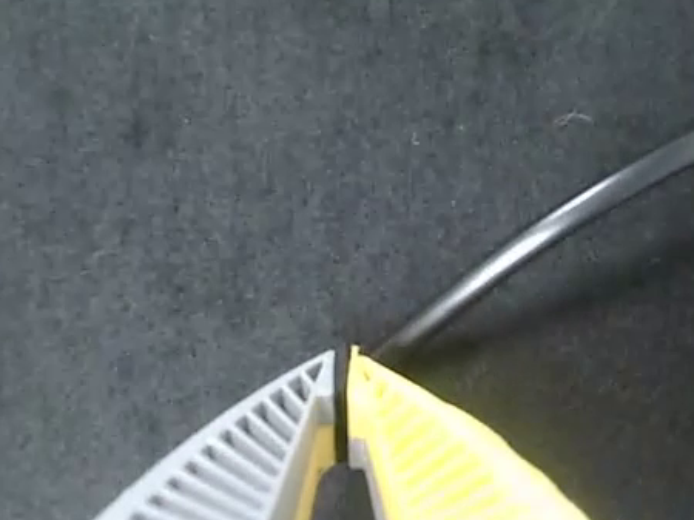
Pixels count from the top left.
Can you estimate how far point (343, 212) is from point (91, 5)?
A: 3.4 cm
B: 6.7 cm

B

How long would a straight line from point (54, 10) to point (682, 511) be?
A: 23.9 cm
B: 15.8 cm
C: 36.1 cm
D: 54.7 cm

B

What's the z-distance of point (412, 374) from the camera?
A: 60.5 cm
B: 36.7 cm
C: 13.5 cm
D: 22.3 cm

C

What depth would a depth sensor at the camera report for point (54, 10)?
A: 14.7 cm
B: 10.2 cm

A

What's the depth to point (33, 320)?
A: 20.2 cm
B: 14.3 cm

B

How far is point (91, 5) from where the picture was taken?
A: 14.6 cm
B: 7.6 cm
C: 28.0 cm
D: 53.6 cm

A

